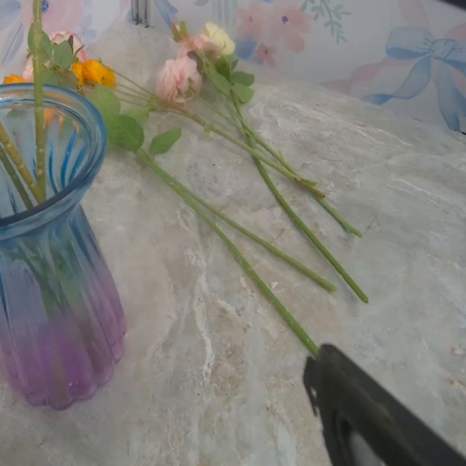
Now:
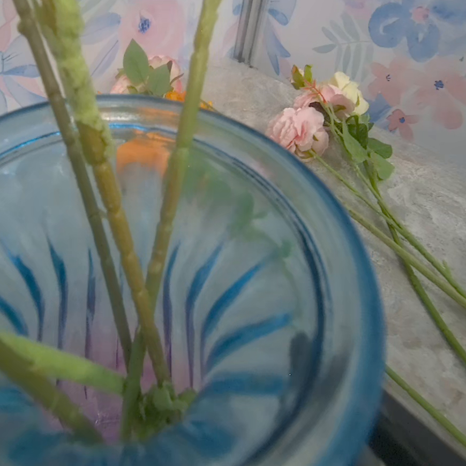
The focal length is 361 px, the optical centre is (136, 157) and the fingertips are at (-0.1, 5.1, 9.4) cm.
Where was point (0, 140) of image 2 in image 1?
out of view
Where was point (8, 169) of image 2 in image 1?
out of view
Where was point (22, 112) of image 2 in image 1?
out of view
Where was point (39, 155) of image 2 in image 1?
out of view
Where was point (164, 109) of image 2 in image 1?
[28, 88]
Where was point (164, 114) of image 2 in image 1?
[29, 90]
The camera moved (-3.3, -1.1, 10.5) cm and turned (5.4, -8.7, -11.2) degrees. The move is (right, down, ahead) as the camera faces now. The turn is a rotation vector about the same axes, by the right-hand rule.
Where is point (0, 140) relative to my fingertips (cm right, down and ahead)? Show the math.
Same point in image 1: out of view, so can't triangulate
Depth ≈ 10.2 cm
Right of the camera = (x − centre x) × depth / focal length = (0 − 136) × 10.2 / 361 = -3.8 cm
Down from the camera = (y − centre y) × depth / focal length = (140 − 157) × 10.2 / 361 = -0.5 cm
From the fingertips = (right, down, depth) − fingertips = (-3.8, -0.5, 10.2) − (-0.1, 5.1, 9.4) = (-3.7, -5.6, 0.8) cm
Is that point where the fingertips would close? no
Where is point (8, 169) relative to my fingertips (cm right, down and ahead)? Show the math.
Same point in image 1: out of view, so can't triangulate
Depth ≈ 10.3 cm
Right of the camera = (x − centre x) × depth / focal length = (8 − 136) × 10.3 / 361 = -3.7 cm
Down from the camera = (y − centre y) × depth / focal length = (169 − 157) × 10.3 / 361 = 0.3 cm
From the fingertips = (right, down, depth) − fingertips = (-3.7, 0.3, 10.3) − (-0.1, 5.1, 9.4) = (-3.6, -4.8, 0.9) cm
Is that point where the fingertips would close? no
